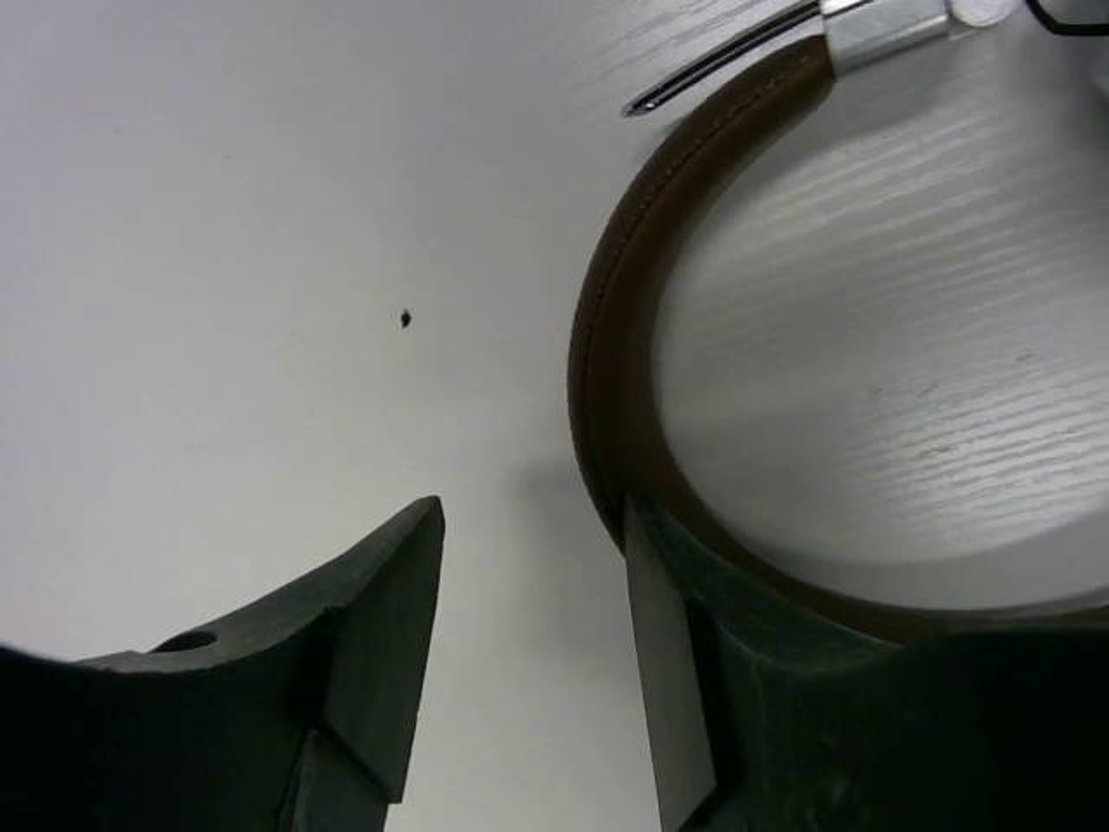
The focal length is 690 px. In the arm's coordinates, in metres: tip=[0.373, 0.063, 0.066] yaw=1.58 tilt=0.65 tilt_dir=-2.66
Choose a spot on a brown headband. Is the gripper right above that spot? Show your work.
Brown headband: pixel (626, 458)
Going straight down, the gripper lands at: (586, 450)
Gap right in the image ≈ 0.015 m
Gap up in the image ≈ 0.006 m
Image right, in the arm's axes = (cos(yaw), sin(yaw)) = (cos(1.58), sin(1.58)) = (-0.009, 1.000)
Image up, in the arm's axes = (-sin(yaw), cos(yaw)) = (-1.000, -0.009)
Move = gap right × image right + gap up × image up = 0.015 × (-0.009, 1.000) + 0.006 × (-1.000, -0.009) = (-0.006, 0.015) m
New position = tip + move = (0.373, 0.063) + (-0.006, 0.015) = (0.367, 0.078) m
Length of the move = √((-0.006)² + 0.015²) = 0.016 m
Lined up (within 0.02 m)? 0.016 < 0.02, so yes
